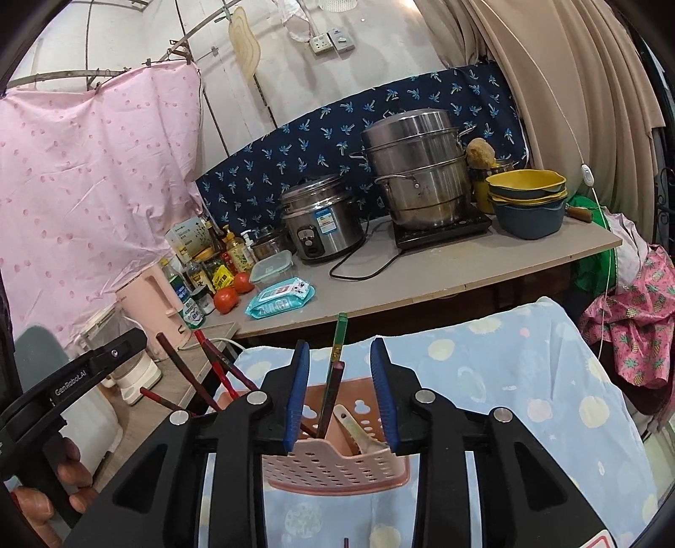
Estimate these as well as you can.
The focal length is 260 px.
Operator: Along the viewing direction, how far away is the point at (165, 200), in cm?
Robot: 89.4 cm.
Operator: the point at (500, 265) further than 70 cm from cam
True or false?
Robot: False.
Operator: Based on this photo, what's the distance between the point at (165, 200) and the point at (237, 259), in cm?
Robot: 42.9 cm.
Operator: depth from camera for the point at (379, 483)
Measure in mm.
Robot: 225 mm.
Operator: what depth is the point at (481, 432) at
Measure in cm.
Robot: 6.4 cm.
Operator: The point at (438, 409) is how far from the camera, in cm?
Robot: 7.1 cm.
